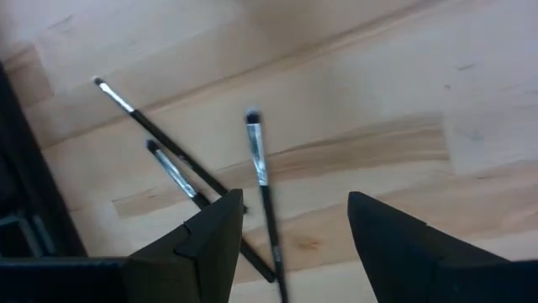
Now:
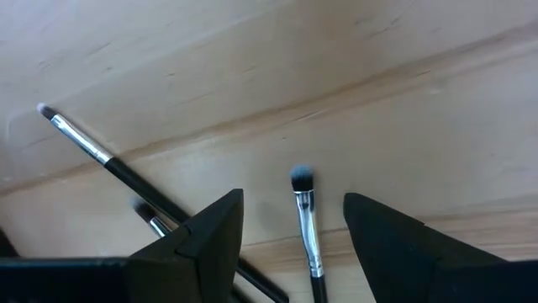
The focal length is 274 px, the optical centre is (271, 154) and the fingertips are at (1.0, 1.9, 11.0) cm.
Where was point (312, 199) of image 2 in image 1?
[259, 131]
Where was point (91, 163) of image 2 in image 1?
[122, 115]
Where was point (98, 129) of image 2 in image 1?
[128, 91]
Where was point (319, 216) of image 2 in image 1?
[265, 143]
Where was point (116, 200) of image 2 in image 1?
[135, 141]
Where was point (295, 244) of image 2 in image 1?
[250, 165]
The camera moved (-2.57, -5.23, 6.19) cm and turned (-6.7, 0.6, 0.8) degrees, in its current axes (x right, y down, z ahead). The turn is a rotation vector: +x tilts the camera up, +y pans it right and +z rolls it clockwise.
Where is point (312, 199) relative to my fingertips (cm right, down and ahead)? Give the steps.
Match in image 1: (259, 131)
Lens distortion: small
With the camera's turn undone = (259, 131) rotated by (6.7, -0.6, -0.8) degrees = (255, 98)
Shift in y = 98 - 199 = -101 px
Pixels from centre = 98 - 154 = -56 px
Depth = (focal length × move down - pixels from centre × move ahead) / shift = (274 × (-5.23) - (-56) × 6.19) / (-101) = (-1433.02 - (-346.64)) / (-101) = -1086.38 / (-101) = 10.8 cm
Right of the camera = (x - centre x) × depth / focal length = (312 - 271) × 10.8 / 274 = 1.6 cm
Down from the camera = (y - centre y) × depth / focal length = (199 - 154) × 10.8 / 274 = 1.8 cm
From the fingertips = (right, down, depth) - fingertips = (1.6, 1.8, 10.8) - (1.0, 1.9, 11.0) = (0.6, -0.1, -0.2) cm
Between the fingers? yes
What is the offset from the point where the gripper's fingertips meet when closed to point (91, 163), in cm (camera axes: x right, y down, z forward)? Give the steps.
Match in image 1: (122, 115)
Lens distortion: small
With the camera's turn undone = (122, 115) rotated by (6.7, -0.6, -0.8) degrees = (114, 83)
Shift in y = 83 - 163 = -80 px
Pixels from centre = 83 - 154 = -71 px
Depth = (focal length × move down - pixels from centre × move ahead) / shift = (274 × (-5.23) - (-71) × 6.19) / (-80) = (-1433.02 - (-439.49)) / (-80) = -993.53 / (-80) = 12.4 cm
Right of the camera ≈ -8.3 cm
Down from the camera ≈ 0.4 cm
From the fingertips = (right, down, depth) - fingertips = (-8.3, 0.4, 12.4) - (1.0, 1.9, 11.0) = (-9.3, -1.5, 1.4) cm
Between the fingers? no
